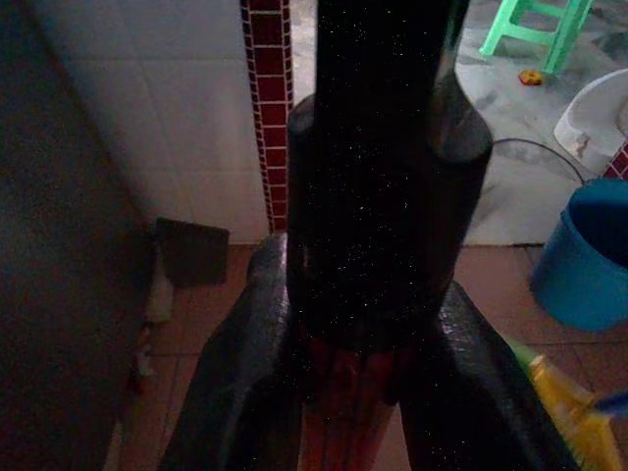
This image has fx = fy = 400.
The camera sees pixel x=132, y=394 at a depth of 30.7 inches.
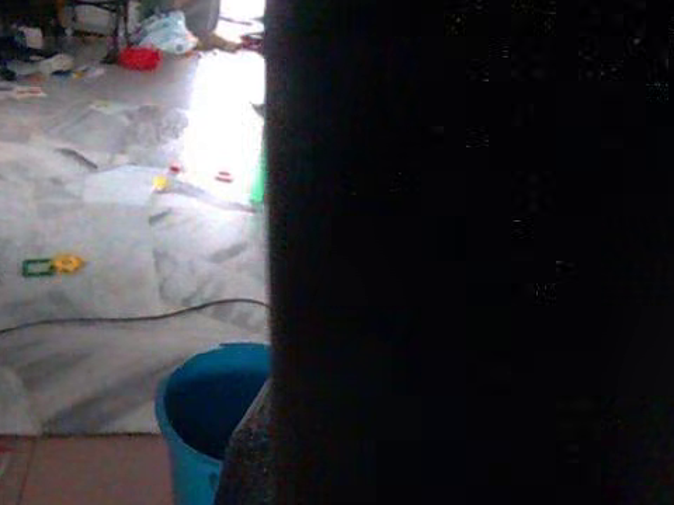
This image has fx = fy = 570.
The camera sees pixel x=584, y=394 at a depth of 2.1 inches.
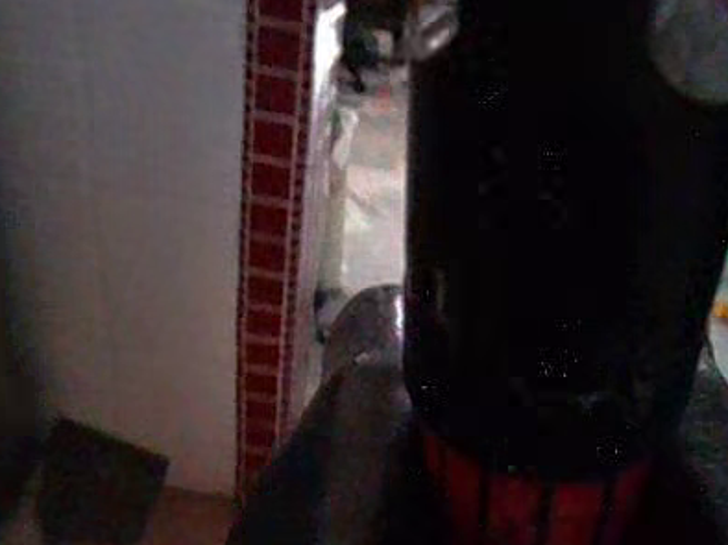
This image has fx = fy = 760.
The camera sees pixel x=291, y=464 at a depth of 2.7 inches.
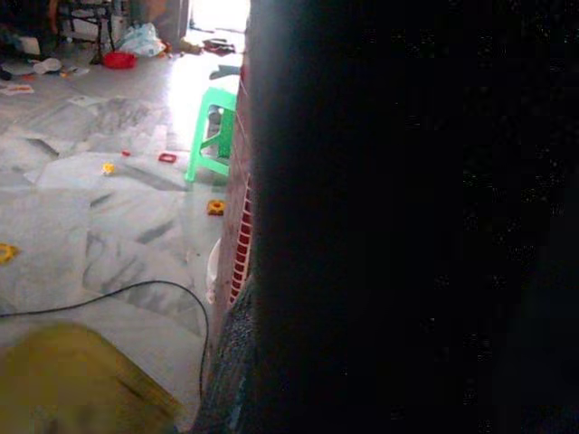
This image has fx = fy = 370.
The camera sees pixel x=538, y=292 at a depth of 2.3 inches.
